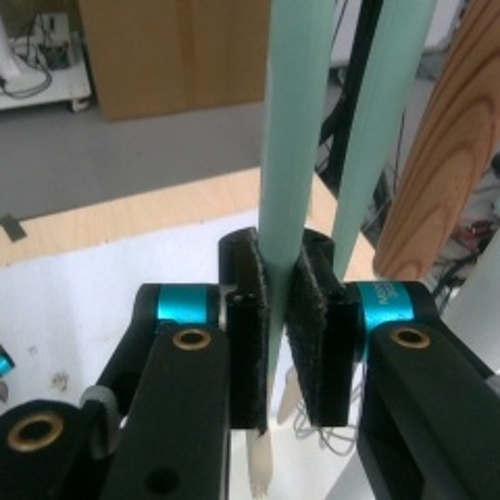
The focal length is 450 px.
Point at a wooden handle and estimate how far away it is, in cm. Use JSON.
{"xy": [465, 136], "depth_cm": 11.6}
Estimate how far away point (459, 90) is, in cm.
11.0
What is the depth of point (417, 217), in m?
0.138
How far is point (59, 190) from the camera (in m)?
1.606
